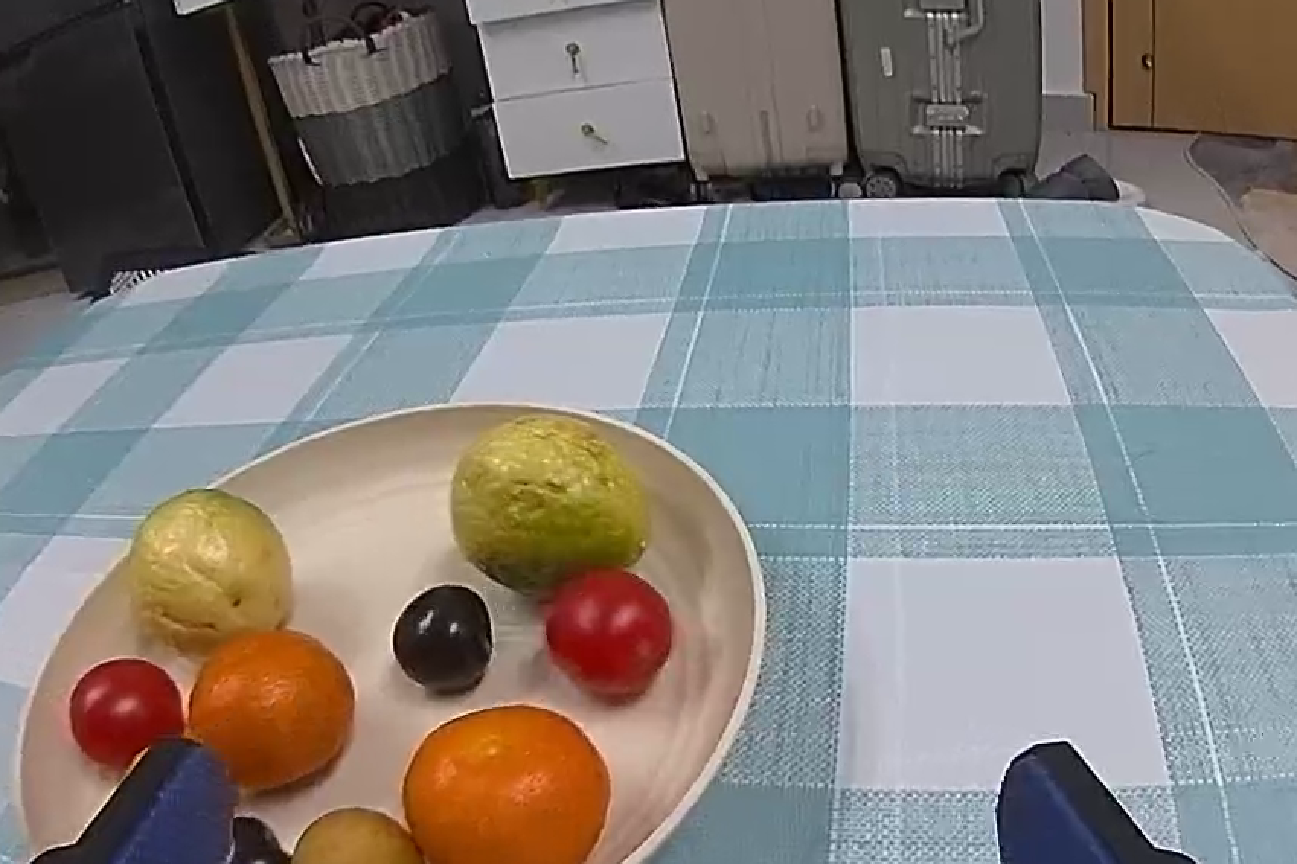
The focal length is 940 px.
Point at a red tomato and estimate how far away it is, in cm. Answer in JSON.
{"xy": [610, 627], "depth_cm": 21.2}
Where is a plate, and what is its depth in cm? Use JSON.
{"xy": [355, 496], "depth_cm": 30.2}
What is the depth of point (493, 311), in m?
0.426
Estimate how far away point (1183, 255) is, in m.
0.376
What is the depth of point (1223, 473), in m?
0.253
